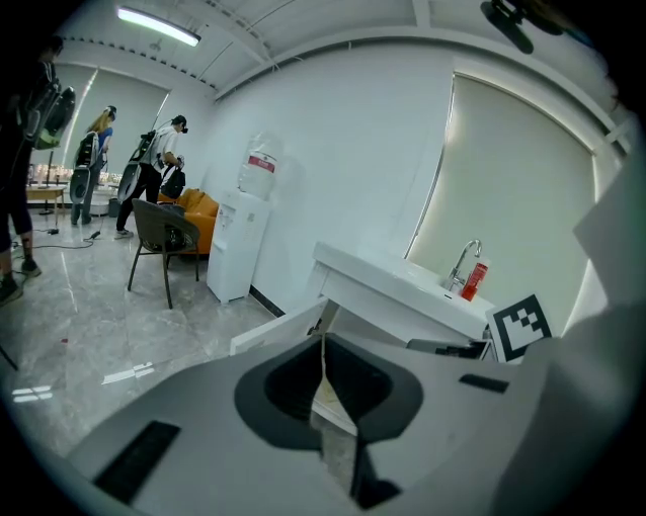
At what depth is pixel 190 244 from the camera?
948 mm

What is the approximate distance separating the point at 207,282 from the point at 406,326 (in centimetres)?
151.3

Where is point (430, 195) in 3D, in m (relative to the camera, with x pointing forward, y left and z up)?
(0.826, -0.693, 0.401)

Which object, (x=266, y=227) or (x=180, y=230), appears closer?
(x=180, y=230)

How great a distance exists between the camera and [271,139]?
926 millimetres

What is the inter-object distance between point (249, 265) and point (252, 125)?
163.3cm

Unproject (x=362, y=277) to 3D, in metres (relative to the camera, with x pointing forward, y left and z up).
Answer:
(0.354, -0.095, -0.047)

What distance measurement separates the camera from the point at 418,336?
0.324m

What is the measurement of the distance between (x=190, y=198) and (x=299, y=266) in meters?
2.006

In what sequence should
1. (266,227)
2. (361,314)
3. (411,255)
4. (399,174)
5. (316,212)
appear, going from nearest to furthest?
(361,314) < (399,174) < (411,255) < (316,212) < (266,227)

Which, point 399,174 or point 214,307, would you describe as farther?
point 214,307

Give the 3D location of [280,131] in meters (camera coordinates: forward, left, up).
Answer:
(1.162, 0.393, 1.192)

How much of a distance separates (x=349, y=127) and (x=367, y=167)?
0.369m

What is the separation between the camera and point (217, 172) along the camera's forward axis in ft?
5.527

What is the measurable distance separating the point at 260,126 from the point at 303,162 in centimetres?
90.1

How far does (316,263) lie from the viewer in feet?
1.442

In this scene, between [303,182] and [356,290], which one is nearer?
[356,290]

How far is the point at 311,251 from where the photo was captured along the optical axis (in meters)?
1.049

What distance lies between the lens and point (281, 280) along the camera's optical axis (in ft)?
3.860

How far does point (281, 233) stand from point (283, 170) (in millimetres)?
534

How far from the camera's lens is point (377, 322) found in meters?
0.372

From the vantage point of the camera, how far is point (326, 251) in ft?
1.278

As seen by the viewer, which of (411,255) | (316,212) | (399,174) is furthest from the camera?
(316,212)
